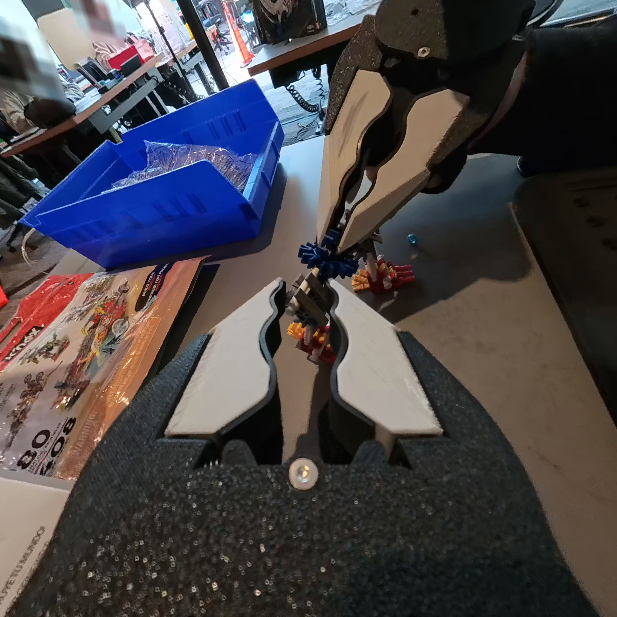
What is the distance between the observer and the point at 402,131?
0.460 ft

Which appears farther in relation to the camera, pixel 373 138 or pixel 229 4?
pixel 229 4

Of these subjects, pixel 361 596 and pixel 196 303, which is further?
pixel 196 303

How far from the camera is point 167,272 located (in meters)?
0.298

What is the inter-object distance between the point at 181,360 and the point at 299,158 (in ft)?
1.336

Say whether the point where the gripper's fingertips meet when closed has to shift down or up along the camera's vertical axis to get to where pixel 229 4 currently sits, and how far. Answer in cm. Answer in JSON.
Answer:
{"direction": "up", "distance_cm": 453.0}

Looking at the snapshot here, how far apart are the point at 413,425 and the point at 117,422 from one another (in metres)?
0.074

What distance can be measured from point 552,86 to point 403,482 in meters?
0.275

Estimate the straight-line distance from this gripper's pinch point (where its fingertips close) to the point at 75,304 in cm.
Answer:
38.6

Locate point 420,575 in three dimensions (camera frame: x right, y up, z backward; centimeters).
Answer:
(1.7, -4.1, -3.9)

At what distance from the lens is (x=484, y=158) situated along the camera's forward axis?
27.3 cm

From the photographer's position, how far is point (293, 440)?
0.577 ft

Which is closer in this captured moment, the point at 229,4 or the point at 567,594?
the point at 567,594

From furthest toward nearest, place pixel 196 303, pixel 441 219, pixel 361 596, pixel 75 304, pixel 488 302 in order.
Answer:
pixel 75 304, pixel 196 303, pixel 441 219, pixel 488 302, pixel 361 596

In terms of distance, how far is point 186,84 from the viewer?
2348 mm

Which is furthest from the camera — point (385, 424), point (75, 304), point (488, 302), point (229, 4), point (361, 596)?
point (229, 4)

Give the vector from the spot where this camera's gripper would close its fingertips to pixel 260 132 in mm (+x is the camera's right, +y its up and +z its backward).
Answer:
(-73, 253, -242)

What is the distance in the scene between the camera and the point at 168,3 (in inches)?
86.82

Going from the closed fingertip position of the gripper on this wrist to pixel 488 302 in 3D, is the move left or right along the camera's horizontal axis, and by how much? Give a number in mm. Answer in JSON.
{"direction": "right", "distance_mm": 130}

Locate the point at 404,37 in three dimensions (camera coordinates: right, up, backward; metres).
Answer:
(0.051, 0.145, -0.138)

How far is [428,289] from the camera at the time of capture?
208mm

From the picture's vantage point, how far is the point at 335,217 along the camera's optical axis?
0.150 m

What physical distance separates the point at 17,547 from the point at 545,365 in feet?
0.810

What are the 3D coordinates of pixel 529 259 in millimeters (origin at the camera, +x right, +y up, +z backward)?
(166, 37, -195)

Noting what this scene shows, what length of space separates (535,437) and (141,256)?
44.6 cm

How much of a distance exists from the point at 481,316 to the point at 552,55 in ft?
0.599

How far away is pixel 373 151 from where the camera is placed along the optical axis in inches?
6.67
